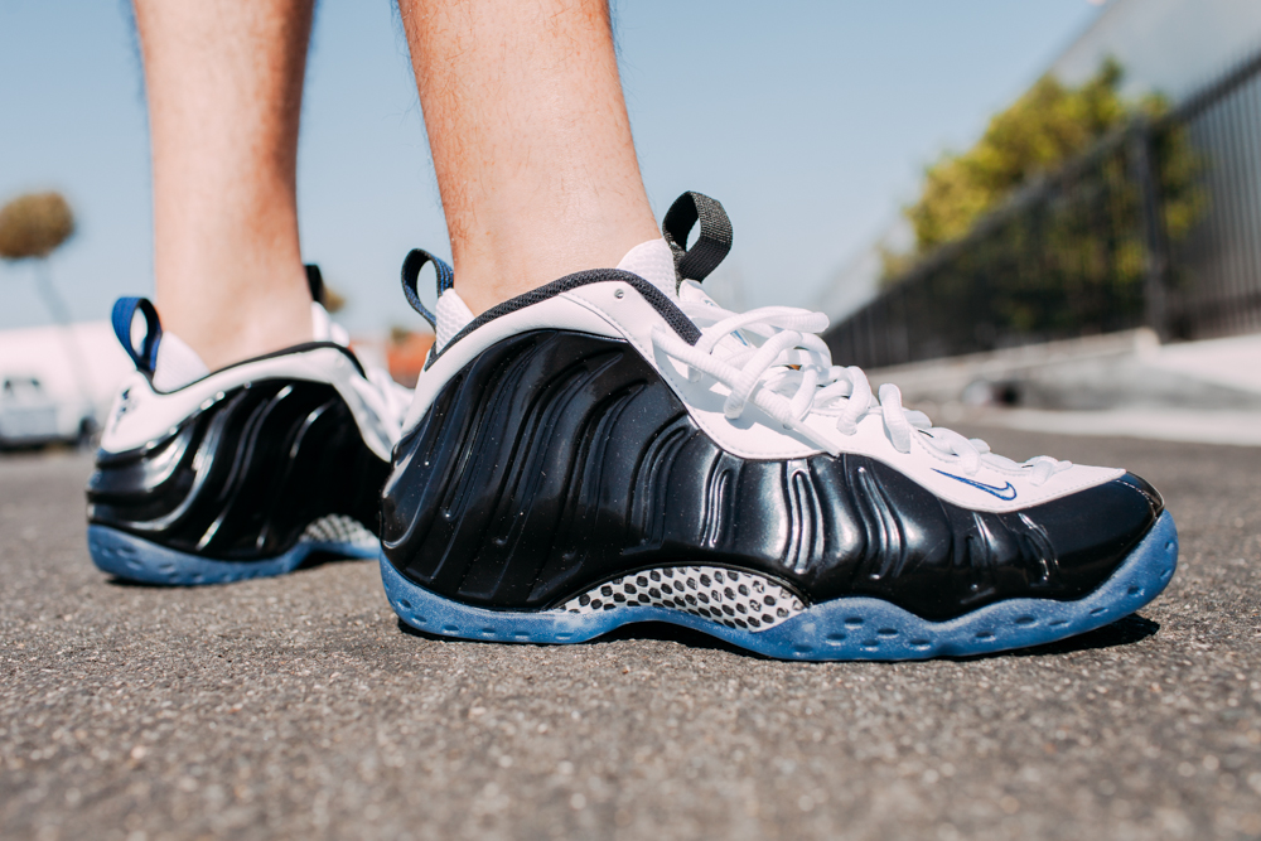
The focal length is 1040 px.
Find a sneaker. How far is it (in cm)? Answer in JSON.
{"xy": [728, 484], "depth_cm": 39.7}
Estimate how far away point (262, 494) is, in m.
0.57
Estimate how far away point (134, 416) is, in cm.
56.3
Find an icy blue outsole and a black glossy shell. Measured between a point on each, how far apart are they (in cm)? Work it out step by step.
Icy blue outsole: pixel (822, 619), depth ≈ 37.3 cm
Black glossy shell: pixel (672, 494), depth ≈ 40.2 cm
Offset across the image ≈ 6.8 cm
Depth offset = 40.2 − 37.3 = 2.9 cm
Total distance = √(offset across the image² + depth offset²) = √(6.8² + 2.9²) = 7.4 cm
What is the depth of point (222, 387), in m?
0.56
